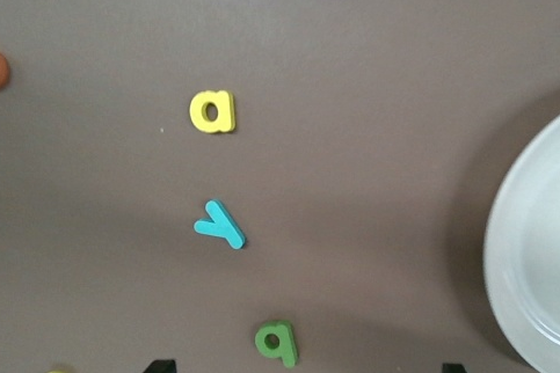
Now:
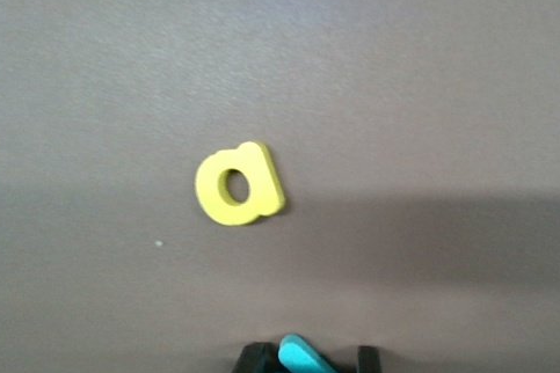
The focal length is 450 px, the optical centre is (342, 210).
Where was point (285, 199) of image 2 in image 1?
[235, 126]
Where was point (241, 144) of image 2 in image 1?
[219, 90]
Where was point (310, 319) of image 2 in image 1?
[232, 193]
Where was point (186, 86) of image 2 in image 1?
[198, 50]
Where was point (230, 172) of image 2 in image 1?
[209, 103]
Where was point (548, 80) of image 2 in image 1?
[384, 104]
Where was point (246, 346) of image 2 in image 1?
[194, 198]
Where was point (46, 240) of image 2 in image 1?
[99, 110]
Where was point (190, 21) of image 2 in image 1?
[210, 16]
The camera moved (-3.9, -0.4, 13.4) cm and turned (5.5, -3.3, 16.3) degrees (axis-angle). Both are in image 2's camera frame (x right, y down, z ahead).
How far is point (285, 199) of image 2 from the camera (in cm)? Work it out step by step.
Same point in image 1: (235, 126)
Lens distortion: small
Corrected for the turn = (235, 126) rotated by (-5.5, 3.3, -16.3) degrees = (250, 199)
Parallax in x = 250 − 285 = -35 px
Pixels from centre = 250 − 342 = -92 px
Depth = (focal length × move right − pixels from centre × move ahead) ÷ parallax = (450 × (-3.9) − (-92) × 13.4) ÷ (-35) = (-1755 − (-1232.8)) ÷ (-35) = -522.2 ÷ (-35) = 14.9 cm
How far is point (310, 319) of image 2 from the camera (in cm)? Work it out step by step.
Same point in image 1: (232, 193)
Lens distortion: small
Corrected for the turn = (232, 193) rotated by (-5.5, 3.3, -16.3) degrees = (264, 263)
Parallax in y = 263 − 319 = -56 px
Pixels from centre = 263 − 210 = 53 px
Depth = (focal length × move down − pixels from centre × move ahead) ÷ parallax = (450 × (-0.4) − 53 × 13.4) ÷ (-56) = (-180 − 710.2) ÷ (-56) = -890.2 ÷ (-56) = 15.9 cm
